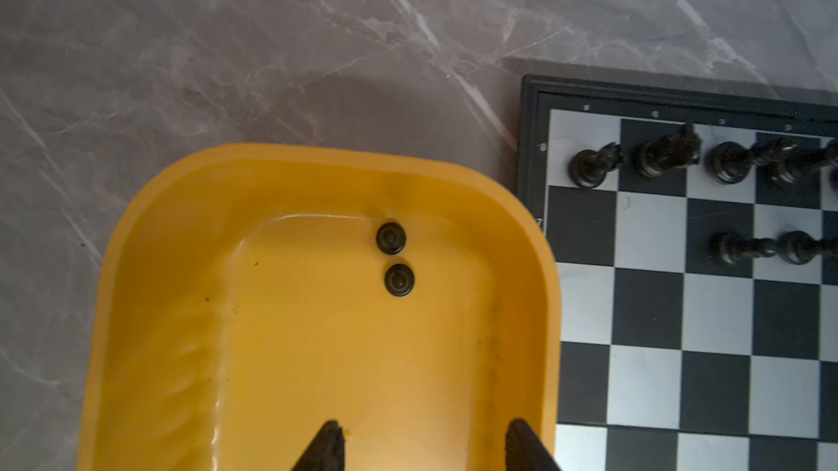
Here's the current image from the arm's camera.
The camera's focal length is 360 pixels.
Which direction, right or left, gets the yellow tray @ <143, 308> over to the board @ <649, 383>?
(a) right (b) left
a
In the image, should the yellow tray @ <143, 308> move up or down to reach the board @ <649, 383>?
(a) down (b) up
a
